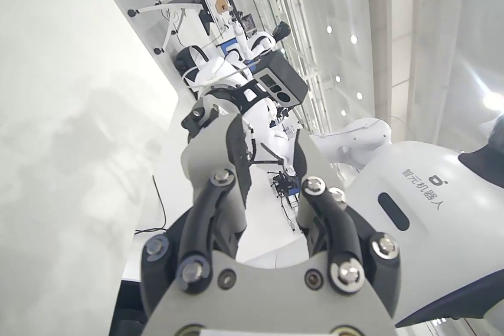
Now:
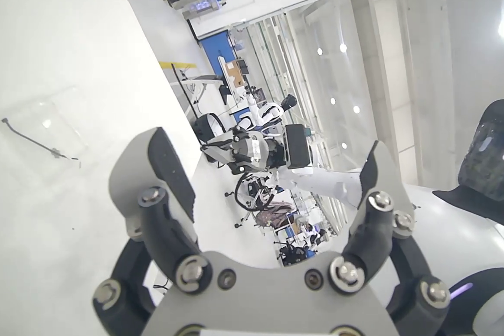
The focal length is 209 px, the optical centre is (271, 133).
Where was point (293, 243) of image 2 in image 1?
[286, 172]
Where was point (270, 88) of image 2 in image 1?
[260, 14]
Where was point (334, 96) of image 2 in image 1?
[331, 24]
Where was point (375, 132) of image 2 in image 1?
[371, 66]
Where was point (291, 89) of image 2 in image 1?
[283, 15]
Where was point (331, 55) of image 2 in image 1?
out of view
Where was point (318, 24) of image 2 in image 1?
out of view
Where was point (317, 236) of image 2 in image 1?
hidden
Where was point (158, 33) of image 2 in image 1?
out of view
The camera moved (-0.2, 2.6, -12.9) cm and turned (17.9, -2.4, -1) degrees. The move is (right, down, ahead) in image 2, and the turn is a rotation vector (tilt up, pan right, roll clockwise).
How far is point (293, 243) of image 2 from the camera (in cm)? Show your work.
In image 1: (286, 172)
Lens distortion: small
Corrected for the turn = (286, 172) rotated by (-17.9, 2.4, 1) degrees = (296, 247)
Disparity in y = 247 - 243 = 4 px, too small to triangulate
Depth ≈ 508.3 cm
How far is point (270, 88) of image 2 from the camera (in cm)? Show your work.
In image 1: (260, 14)
Lens distortion: small
Corrected for the turn = (260, 14) rotated by (-17.9, 2.4, 1) degrees = (271, 90)
Disparity in y = 90 - 88 = 2 px, too small to triangulate
Depth ≈ 641.1 cm
